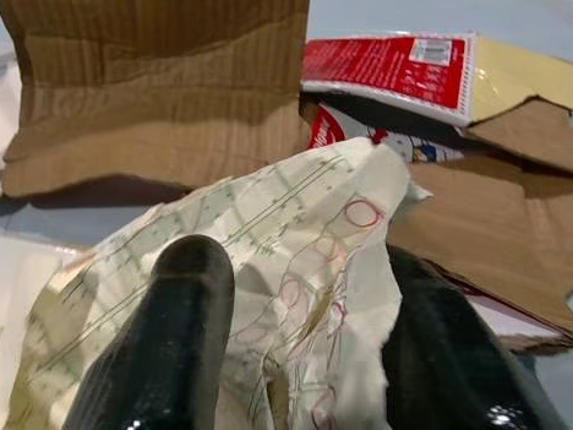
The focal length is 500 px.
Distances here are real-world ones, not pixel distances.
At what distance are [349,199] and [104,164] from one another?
9.2cm

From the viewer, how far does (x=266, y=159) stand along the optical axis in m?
0.18

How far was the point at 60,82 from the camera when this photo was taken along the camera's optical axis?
0.619ft

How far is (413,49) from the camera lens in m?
0.23

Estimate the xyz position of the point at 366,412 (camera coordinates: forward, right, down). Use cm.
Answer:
(6.7, 1.1, 2.7)

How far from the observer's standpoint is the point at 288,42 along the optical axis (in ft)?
0.62

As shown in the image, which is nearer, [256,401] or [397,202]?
[256,401]

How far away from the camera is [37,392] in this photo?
105 mm

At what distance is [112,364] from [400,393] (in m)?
0.04

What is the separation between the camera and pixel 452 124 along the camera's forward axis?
7.54 inches

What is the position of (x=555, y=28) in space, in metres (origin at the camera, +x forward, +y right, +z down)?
(0.336, 0.173, -0.120)

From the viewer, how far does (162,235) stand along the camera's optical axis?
131mm

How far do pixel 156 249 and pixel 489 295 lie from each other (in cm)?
8.7

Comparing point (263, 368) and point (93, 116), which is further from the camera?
point (93, 116)

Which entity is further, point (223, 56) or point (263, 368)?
point (223, 56)

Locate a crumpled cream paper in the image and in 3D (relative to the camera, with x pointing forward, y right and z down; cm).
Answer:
(284, 249), at (11.7, -0.1, 0.8)

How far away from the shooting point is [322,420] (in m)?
0.07

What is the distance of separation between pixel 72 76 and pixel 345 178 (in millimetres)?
125
